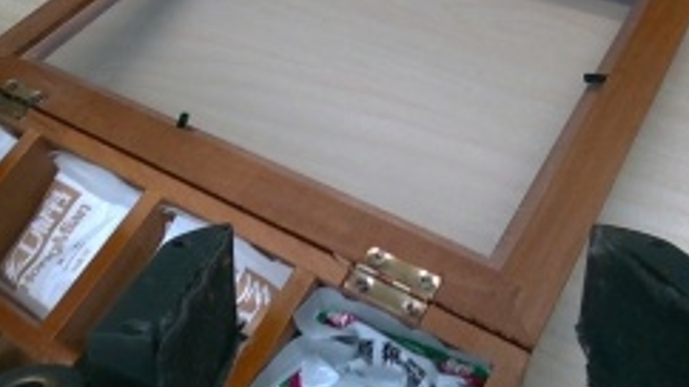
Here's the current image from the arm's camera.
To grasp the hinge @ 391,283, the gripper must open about 0.6in.
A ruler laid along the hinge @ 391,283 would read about 0.9in.
